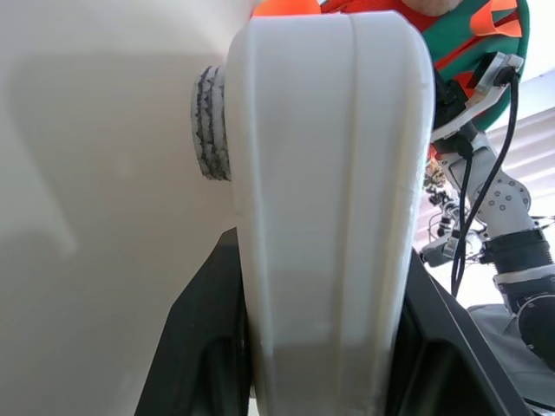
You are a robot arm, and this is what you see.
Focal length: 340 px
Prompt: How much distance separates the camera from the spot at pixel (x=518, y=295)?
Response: Around 342mm.

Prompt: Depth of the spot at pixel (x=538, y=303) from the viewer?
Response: Around 328mm.

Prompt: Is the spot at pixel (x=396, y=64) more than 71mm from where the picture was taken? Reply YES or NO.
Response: NO.

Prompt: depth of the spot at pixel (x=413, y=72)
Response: Around 56mm.

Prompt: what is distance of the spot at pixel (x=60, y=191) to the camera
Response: Around 88mm.

